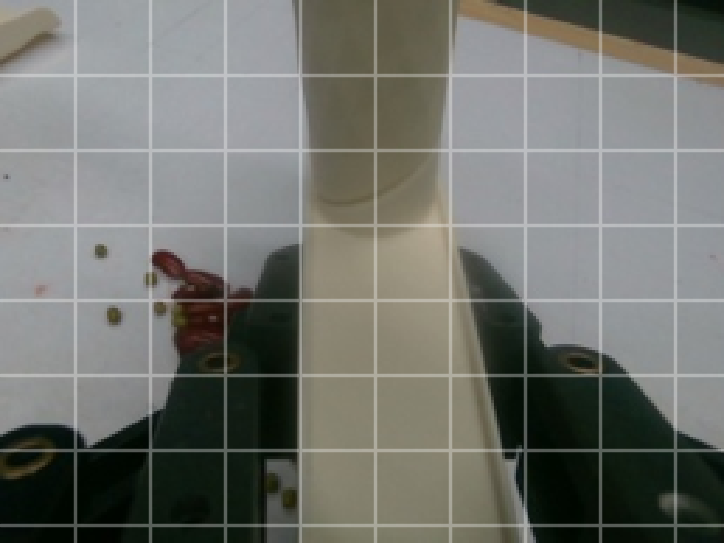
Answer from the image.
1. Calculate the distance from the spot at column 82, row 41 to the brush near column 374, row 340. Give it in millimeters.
That's roughly 275 mm.
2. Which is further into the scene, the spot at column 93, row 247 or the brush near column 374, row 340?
The spot at column 93, row 247.
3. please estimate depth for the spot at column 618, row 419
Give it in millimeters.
Around 62 mm.
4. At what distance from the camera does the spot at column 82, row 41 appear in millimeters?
The camera is 260 mm from the spot at column 82, row 41.
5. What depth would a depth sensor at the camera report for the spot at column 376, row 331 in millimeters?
The depth is 81 mm.
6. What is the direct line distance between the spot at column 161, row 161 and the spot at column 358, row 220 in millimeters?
Approximately 147 mm.
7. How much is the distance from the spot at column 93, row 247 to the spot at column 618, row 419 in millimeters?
Just about 172 mm.
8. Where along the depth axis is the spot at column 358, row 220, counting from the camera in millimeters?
94 mm, roughly.
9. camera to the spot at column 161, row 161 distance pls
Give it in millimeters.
208 mm.
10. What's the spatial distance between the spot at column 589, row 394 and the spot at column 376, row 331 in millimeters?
That's roughly 32 mm.
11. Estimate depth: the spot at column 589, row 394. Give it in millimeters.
Its depth is about 67 mm.
